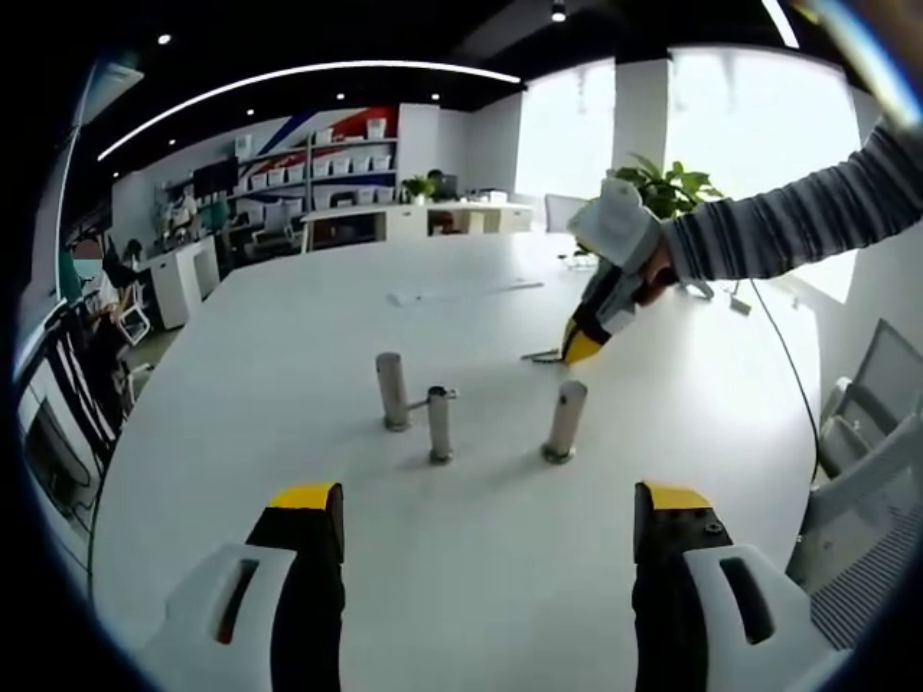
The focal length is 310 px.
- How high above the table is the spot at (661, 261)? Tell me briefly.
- The spot at (661, 261) is 14.1 centimetres above the table.
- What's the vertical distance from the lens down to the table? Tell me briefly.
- The camera is 18.2 centimetres above the table.
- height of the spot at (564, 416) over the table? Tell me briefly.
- The spot at (564, 416) is 4.5 centimetres above the table.
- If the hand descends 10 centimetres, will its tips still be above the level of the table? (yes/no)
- no
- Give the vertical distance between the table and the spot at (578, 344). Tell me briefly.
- The spot at (578, 344) is 3.2 centimetres above the table.
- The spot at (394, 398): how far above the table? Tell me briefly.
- The spot at (394, 398) is 3.3 centimetres above the table.
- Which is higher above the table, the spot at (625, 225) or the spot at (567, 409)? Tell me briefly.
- The one that's higher is the spot at (625, 225).
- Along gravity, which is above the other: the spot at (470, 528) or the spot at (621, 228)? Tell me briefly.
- Of the spot at (470, 528) and the spot at (621, 228), the spot at (621, 228) is higher.
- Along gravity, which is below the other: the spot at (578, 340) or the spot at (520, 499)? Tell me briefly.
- The one that's lower is the spot at (520, 499).
